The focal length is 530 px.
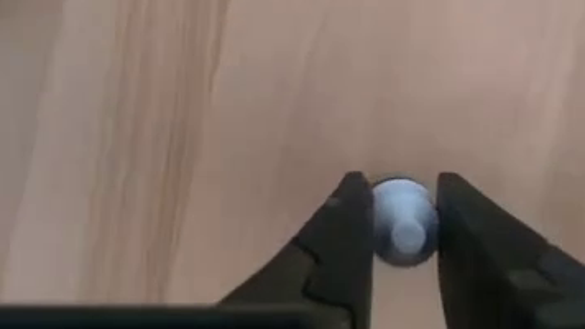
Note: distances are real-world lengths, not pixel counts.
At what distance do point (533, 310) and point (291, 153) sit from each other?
0.305 feet

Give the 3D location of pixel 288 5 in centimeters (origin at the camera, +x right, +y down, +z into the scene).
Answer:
(-0.1, -4.3, 14.2)

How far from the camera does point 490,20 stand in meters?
0.134

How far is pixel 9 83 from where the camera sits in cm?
15.5

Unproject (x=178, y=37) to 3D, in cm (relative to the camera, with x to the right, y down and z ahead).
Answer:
(-3.1, -3.5, 14.7)

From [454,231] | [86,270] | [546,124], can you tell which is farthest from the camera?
[86,270]

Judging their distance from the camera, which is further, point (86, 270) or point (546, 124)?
point (86, 270)

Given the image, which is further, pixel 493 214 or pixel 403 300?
pixel 403 300

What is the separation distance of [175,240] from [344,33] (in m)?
0.073

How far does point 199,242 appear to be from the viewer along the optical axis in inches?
5.91

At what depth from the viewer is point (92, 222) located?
0.506 feet

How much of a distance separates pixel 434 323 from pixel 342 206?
0.229ft

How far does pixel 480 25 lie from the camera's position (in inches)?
5.29

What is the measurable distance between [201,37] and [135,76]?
0.021 metres

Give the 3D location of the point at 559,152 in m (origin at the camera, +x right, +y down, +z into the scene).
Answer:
(0.071, -0.003, 0.134)

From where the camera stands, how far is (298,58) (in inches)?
5.60

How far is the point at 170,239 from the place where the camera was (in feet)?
0.496

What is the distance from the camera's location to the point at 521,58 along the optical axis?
5.25 inches

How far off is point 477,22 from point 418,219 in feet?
0.223

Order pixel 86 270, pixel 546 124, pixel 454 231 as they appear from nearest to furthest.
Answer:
pixel 454 231 < pixel 546 124 < pixel 86 270

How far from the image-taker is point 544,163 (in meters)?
0.135
